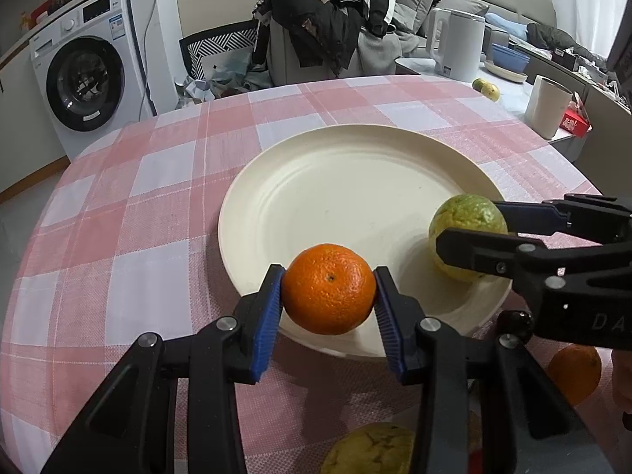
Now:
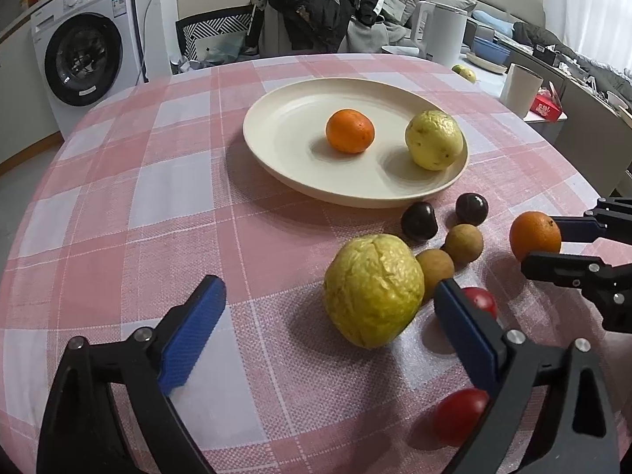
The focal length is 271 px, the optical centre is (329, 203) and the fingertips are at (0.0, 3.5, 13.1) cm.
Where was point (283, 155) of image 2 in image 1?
[274, 257]
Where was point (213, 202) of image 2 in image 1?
[192, 325]
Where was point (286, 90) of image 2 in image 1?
[277, 150]
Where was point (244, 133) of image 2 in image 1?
[221, 224]
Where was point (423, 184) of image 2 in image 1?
[450, 306]
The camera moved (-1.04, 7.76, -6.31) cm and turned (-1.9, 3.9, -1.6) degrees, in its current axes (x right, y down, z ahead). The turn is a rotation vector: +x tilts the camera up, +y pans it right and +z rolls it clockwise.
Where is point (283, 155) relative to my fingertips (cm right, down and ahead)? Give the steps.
Same point in image 1: (274, 257)
Lens distortion: small
With the camera's turn undone = (274, 257) rotated by (1.9, -3.9, 1.6) degrees = (253, 247)
Shift in y = 247 − 155 = 92 px
Pixels from centre = 247 − 203 = 44 px
Depth = (focal length × move down − pixels from centre × move ahead) ÷ shift = (271 × 7.76 − 44 × (-6.31)) ÷ 92 = (2102.96 − (-277.64)) ÷ 92 = 2380.6 ÷ 92 = 25.9 cm
Right of the camera = (x − centre x) × depth ÷ focal length = (283 − 329) × 25.9 ÷ 271 = -4.4 cm
Down from the camera = (y − centre y) × depth ÷ focal length = (155 − 203) × 25.9 ÷ 271 = -4.6 cm
Offset = (right, down, depth) − fingertips = (-4.4, -4.6, 25.9) − (0.0, 3.5, 13.1) = (-4.4, -8.1, 12.8) cm
Would the fingertips close on that exact spot? no
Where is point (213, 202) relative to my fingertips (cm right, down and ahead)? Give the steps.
Same point in image 1: (192, 325)
Lens distortion: too large to triangulate
Depth ≈ 21.8 cm
Right of the camera ≈ -9.9 cm
Down from the camera ≈ -0.1 cm
Offset = (right, down, depth) − fingertips = (-9.9, -0.1, 21.8) − (0.0, 3.5, 13.1) = (-9.9, -3.6, 8.7) cm
Would the fingertips close on that exact spot? no
